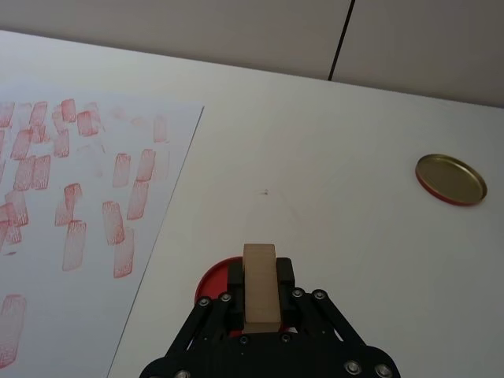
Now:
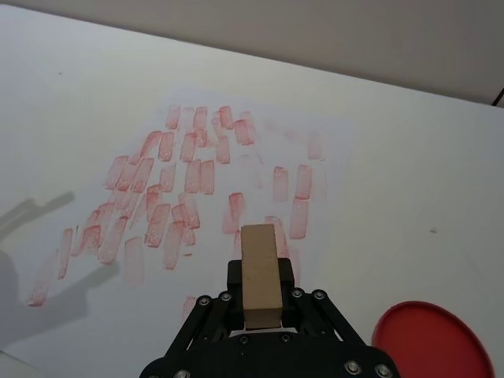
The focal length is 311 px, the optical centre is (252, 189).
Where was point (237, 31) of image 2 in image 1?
[83, 23]
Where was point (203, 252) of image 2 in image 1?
[30, 248]
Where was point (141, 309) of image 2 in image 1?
out of view
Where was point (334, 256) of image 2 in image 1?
[170, 230]
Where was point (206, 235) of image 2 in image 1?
[36, 231]
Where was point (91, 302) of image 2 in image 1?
out of view
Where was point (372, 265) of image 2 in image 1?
[207, 233]
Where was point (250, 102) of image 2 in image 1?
[95, 93]
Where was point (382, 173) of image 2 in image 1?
[223, 148]
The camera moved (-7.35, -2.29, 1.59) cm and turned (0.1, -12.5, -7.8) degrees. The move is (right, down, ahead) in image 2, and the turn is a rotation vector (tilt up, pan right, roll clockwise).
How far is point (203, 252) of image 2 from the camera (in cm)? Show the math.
In image 1: (30, 248)
Lens distortion: small
Without the rotation = (30, 248) rotated by (-0.1, 12.5, 7.8) degrees = (115, 219)
Shift in x = 115 - 203 = -88 px
Pixels from centre = 115 - 252 = -137 px
Depth = (focal length * move right - pixels from centre * move ahead) / shift = (311 * (-7.35) - (-137) * 1.59) / (-88) = (-2285.85 - (-217.83)) / (-88) = -2068.02 / (-88) = 23.5 cm
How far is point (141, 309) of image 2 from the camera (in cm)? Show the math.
In image 1: out of view, so can't triangulate
Estimated depth ≈ 20.2 cm
